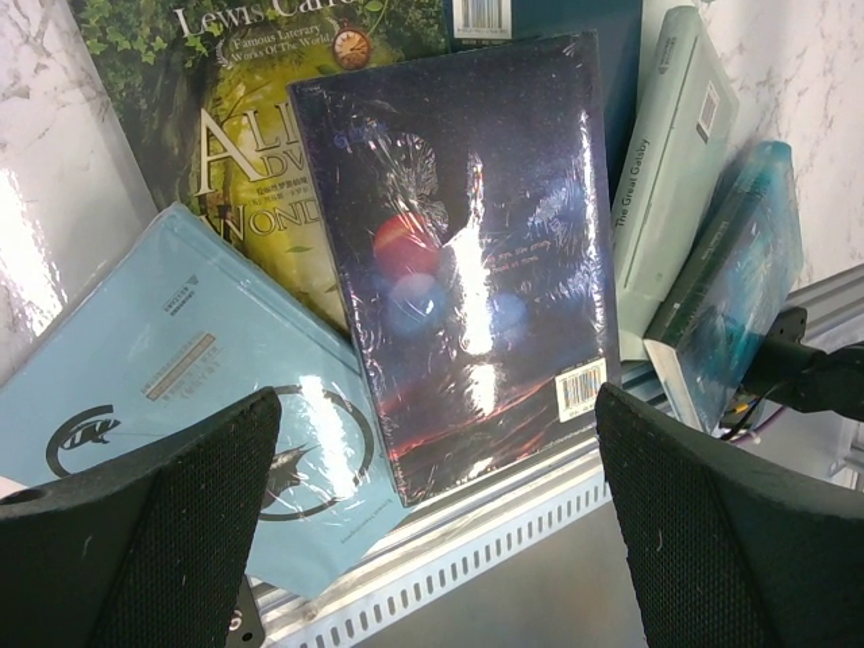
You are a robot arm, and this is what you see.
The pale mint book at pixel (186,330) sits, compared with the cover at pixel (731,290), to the left in the photo.
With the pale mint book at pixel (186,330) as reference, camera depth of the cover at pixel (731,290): farther.
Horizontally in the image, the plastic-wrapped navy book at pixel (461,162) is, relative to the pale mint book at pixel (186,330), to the right.
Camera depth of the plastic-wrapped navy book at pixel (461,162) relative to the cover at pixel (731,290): closer.
